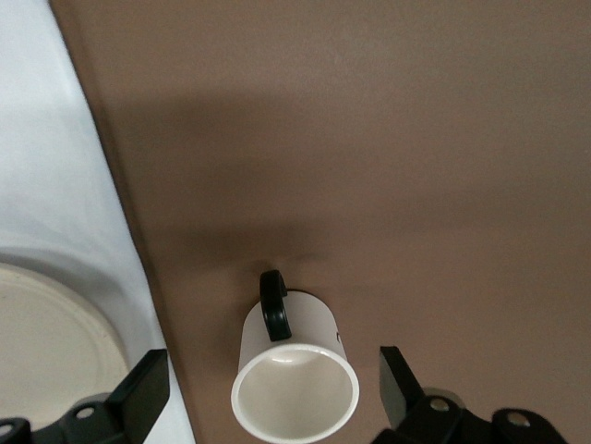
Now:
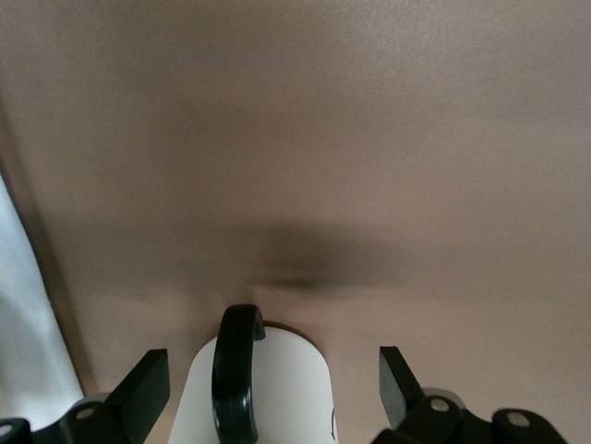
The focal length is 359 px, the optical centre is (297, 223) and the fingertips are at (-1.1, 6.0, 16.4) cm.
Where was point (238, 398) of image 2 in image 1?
[278, 313]
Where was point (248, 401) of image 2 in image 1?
[284, 316]
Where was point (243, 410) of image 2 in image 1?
[282, 320]
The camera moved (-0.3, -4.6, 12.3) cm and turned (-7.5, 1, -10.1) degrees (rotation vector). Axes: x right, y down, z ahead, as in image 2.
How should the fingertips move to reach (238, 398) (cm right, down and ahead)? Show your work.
Same point in image 1: (278, 313)
Lens distortion: small
With the camera's turn undone = (278, 313) rotated by (7.5, -1, 10.1) degrees = (261, 260)
Disparity in y = 260 - 398 = -138 px
Pixels from centre = 260 - 223 = 37 px
Depth = (focal length × move down - pixels from centre × move ahead) / disparity = (359 × (-4.6) - 37 × 12.3) / (-138) = (-1651.4 - 455.1) / (-138) = -2106.5 / (-138) = 15.3 cm
Right of the camera = (x - centre x) × depth / focal length = (238 - 297) × 15.3 / 359 = -2.5 cm
Down from the camera = (y - centre y) × depth / focal length = (398 - 223) × 15.3 / 359 = 7.5 cm
From the fingertips = (right, down, depth) - fingertips = (-2.5, 7.5, 15.3) - (-1.1, 6.0, 16.4) = (-1.4, 1.5, -1.1) cm
Between the fingers? maybe
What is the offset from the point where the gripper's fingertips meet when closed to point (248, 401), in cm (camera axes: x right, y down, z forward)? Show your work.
Same point in image 1: (284, 316)
Lens distortion: small
With the camera's turn undone = (284, 316) rotated by (7.5, -1, 10.1) degrees = (266, 263)
Disparity in y = 263 - 401 = -138 px
Pixels from centre = 263 - 223 = 40 px
Depth = (focal length × move down - pixels from centre × move ahead) / disparity = (359 × (-4.6) - 40 × 12.3) / (-138) = (-1651.4 - 492) / (-138) = -2143.4 / (-138) = 15.5 cm
Right of the camera = (x - centre x) × depth / focal length = (248 - 297) × 15.5 / 359 = -2.1 cm
Down from the camera = (y - centre y) × depth / focal length = (401 - 223) × 15.5 / 359 = 7.7 cm
From the fingertips = (right, down, depth) - fingertips = (-2.1, 7.7, 15.5) - (-1.1, 6.0, 16.4) = (-1.0, 1.7, -0.9) cm
Between the fingers? maybe
